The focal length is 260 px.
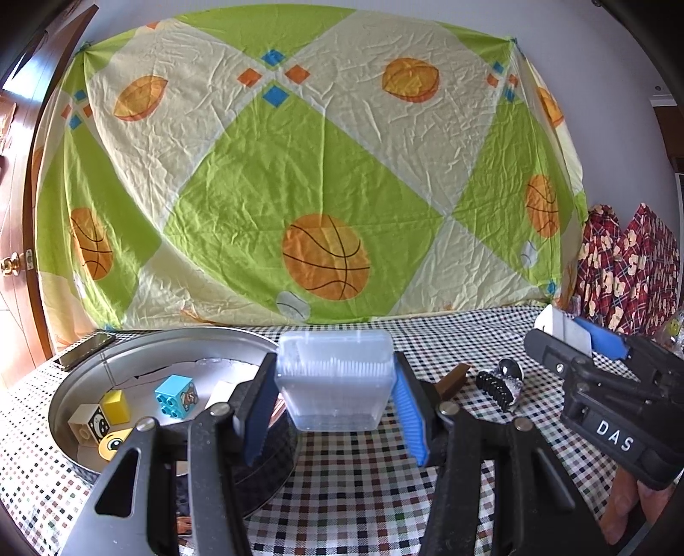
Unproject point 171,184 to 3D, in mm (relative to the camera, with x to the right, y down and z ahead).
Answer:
(-296, -195, 379)

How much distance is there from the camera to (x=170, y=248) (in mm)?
427

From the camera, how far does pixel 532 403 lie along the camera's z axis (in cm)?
22.4

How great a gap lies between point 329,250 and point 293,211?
0.308 ft

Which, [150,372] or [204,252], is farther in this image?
[204,252]

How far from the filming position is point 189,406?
0.774 feet

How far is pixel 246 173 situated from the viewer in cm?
39.4

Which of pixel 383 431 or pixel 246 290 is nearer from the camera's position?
pixel 383 431

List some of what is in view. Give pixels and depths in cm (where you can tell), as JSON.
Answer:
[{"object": "yellow cube", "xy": [114, 405]}, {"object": "small brown stick", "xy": [453, 381], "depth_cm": 26.4}, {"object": "blue toy brick", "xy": [175, 394], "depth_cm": 21.9}, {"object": "round metal tin", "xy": [86, 385]}, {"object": "checked tablecloth", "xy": [364, 492], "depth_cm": 15.8}]

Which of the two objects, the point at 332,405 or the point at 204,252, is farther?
the point at 204,252

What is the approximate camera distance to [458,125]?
0.417 metres

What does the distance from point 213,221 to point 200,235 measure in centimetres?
3.8

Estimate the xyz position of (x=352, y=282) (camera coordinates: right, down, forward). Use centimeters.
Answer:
(3.3, -1.9, 47.8)

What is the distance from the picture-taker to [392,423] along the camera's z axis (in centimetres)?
23.8

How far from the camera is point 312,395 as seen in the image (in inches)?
4.34

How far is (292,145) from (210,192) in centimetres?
16.6

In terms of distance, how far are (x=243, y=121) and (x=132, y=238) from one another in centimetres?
31.2

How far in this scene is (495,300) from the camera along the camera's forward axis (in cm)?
52.0
